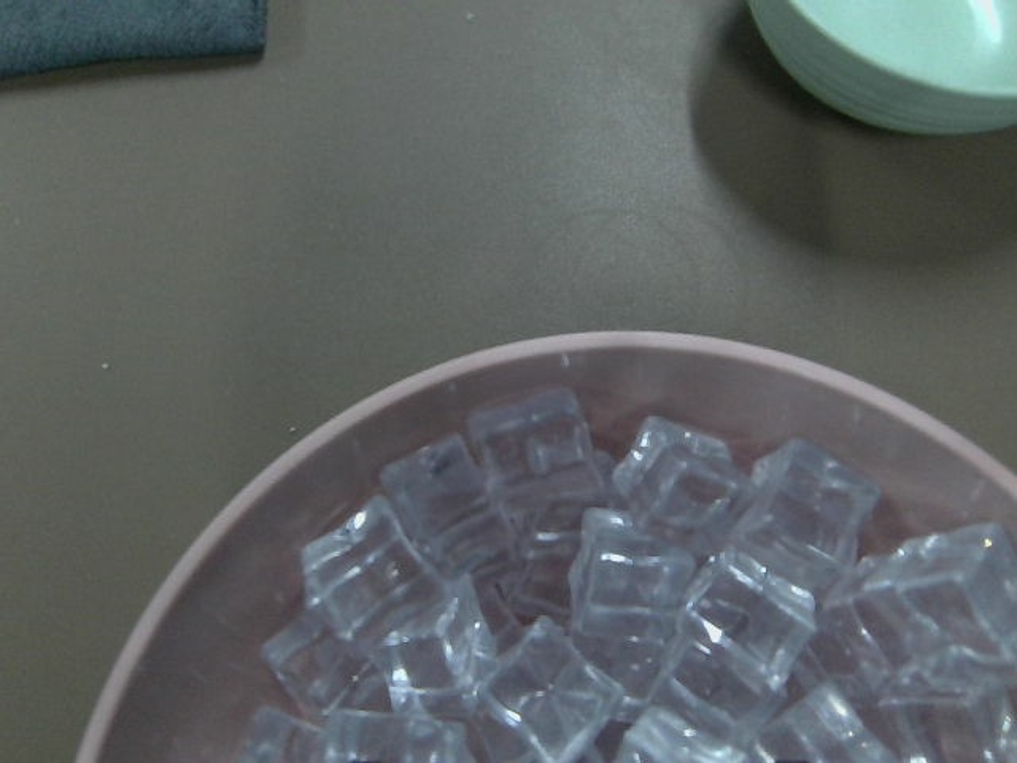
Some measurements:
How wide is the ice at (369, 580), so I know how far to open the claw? 2.4 centimeters
